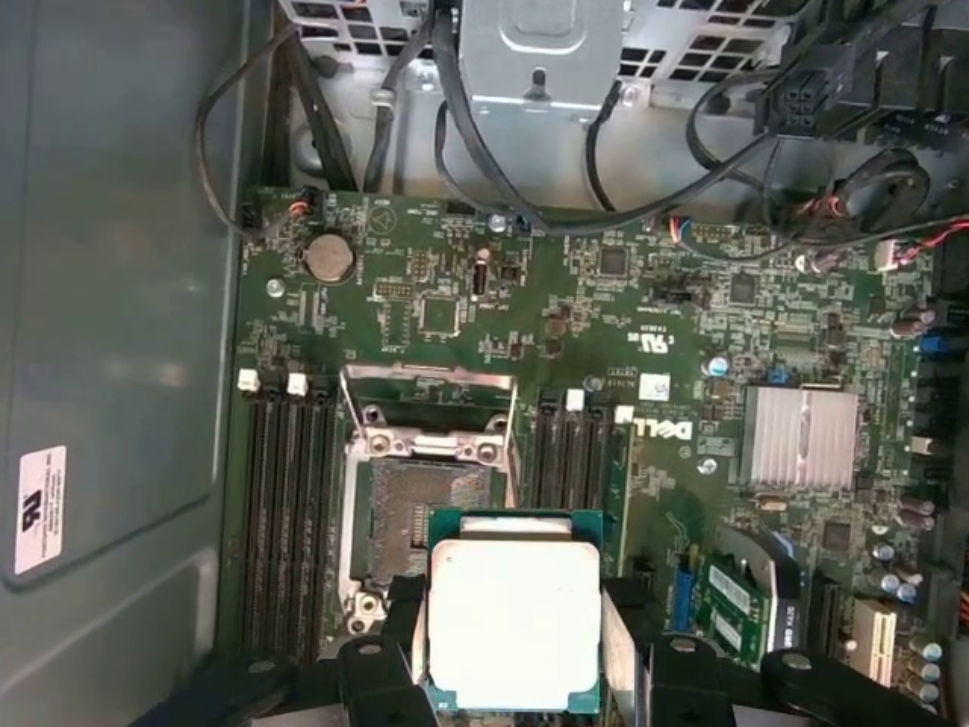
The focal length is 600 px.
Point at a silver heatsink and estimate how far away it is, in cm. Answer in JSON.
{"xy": [803, 430], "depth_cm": 25.7}
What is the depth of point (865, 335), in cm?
26.6
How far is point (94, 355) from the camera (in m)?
0.173
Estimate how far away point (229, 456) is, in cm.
26.4
